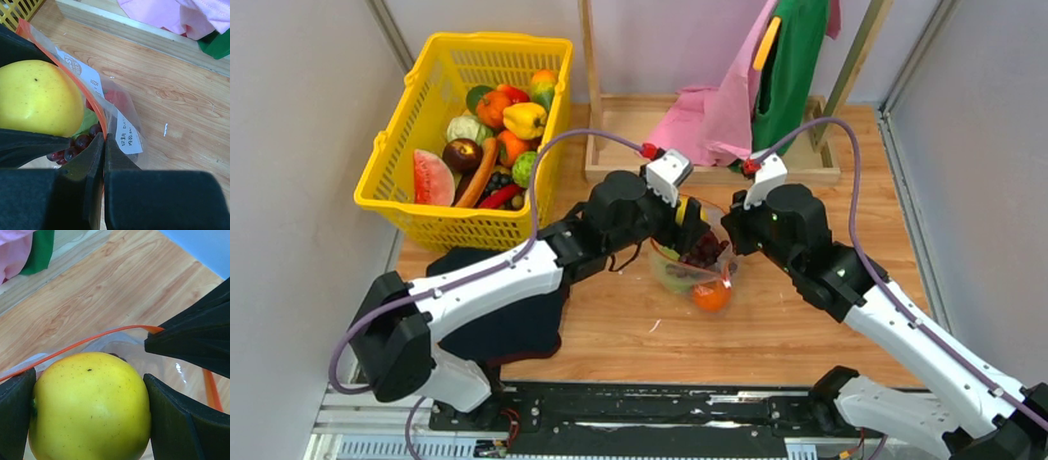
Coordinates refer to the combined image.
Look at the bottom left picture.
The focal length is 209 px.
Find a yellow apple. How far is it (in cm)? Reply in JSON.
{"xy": [88, 412], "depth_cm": 10.0}
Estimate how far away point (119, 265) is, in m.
0.480
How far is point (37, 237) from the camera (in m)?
0.291
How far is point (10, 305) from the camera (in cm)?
38.9
